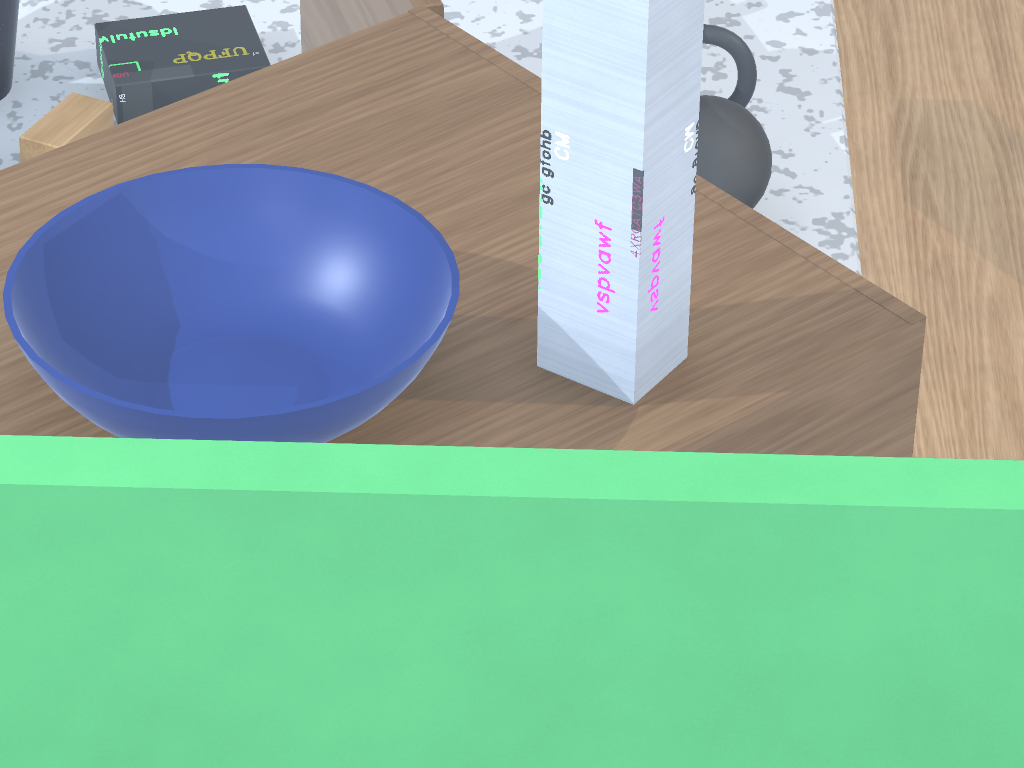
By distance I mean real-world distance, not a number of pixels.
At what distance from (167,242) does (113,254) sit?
23 millimetres

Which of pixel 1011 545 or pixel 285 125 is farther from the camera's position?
pixel 285 125

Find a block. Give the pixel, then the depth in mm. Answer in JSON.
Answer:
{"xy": [66, 124], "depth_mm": 1703}

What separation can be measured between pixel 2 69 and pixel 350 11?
0.783 feet

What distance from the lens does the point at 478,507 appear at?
31.57 inches

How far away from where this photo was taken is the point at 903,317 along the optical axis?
1279mm

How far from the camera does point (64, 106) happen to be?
1.718m

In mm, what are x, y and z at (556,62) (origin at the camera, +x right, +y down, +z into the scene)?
(16, -114, 1168)

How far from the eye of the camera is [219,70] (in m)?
1.731

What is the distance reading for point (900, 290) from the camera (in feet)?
10.702

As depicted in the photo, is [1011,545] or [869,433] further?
[869,433]

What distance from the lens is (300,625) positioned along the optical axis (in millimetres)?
825

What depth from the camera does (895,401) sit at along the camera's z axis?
50.66 inches

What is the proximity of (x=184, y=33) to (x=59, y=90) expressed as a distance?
0.074m

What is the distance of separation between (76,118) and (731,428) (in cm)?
59.5

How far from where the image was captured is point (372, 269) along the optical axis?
4.121ft

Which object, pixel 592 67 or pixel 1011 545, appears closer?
pixel 1011 545

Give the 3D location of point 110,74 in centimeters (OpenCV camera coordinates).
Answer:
(-21.2, -16.3, 173.3)
